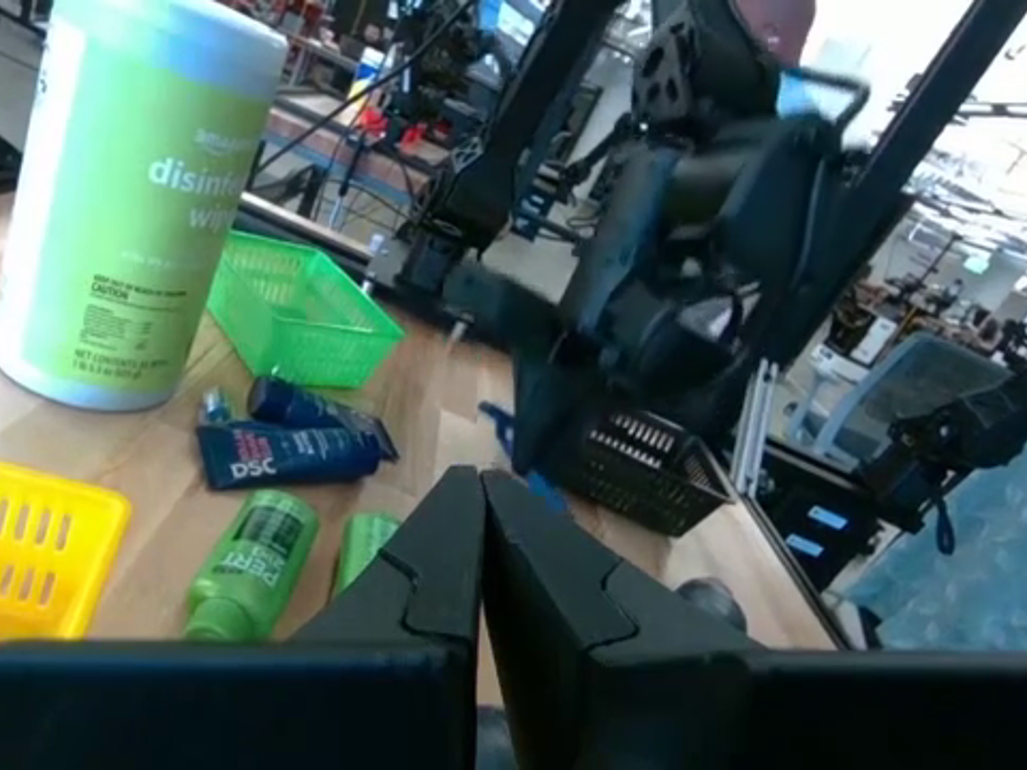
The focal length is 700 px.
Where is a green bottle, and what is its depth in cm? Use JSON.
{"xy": [249, 574], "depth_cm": 29.4}
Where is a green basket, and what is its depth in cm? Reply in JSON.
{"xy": [311, 332], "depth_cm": 48.3}
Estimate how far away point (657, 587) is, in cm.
6.8
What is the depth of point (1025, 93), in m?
3.439
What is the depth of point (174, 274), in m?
0.361
